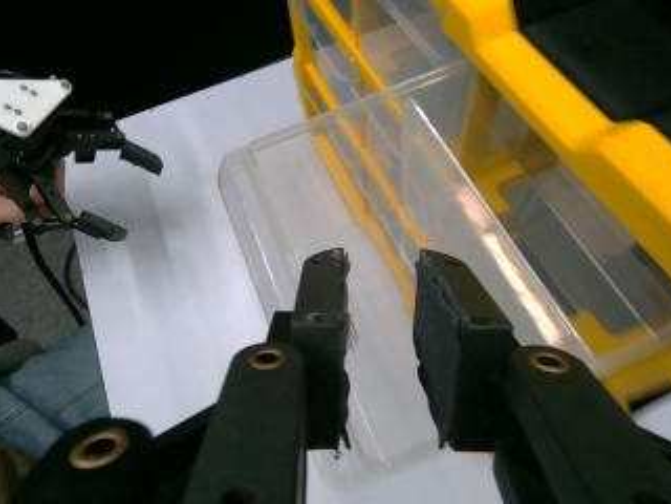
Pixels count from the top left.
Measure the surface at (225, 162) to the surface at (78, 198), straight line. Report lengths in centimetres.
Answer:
46.2 centimetres.
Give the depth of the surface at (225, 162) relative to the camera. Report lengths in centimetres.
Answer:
16.2 centimetres.
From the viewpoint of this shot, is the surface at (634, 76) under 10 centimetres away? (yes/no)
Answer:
No.
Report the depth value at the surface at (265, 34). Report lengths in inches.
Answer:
53.0 inches.
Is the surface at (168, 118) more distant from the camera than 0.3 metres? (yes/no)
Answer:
Yes.
